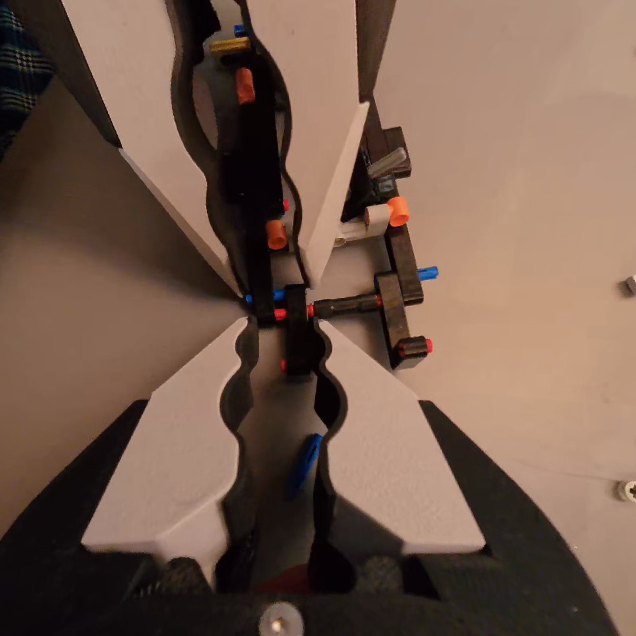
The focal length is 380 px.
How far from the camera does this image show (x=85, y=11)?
0.096m

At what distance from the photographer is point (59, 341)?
0.472 ft

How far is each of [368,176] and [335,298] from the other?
49mm

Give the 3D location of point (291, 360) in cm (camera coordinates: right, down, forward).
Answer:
(-1.0, 1.7, 14.2)

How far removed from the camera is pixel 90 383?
0.139 meters

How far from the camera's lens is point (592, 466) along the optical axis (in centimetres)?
14.9

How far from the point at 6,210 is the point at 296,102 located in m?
0.138

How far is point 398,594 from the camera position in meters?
0.053

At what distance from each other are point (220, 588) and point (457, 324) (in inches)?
5.28

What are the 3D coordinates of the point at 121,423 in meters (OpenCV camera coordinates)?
(-0.044, 0.024, 0.080)

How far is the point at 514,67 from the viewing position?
21.4 centimetres

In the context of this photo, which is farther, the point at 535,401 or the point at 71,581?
the point at 535,401

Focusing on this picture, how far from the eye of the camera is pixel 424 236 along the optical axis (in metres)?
0.177

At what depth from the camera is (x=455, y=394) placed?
154 mm

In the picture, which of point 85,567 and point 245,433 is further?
point 245,433

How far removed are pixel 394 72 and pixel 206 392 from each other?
7.43 inches

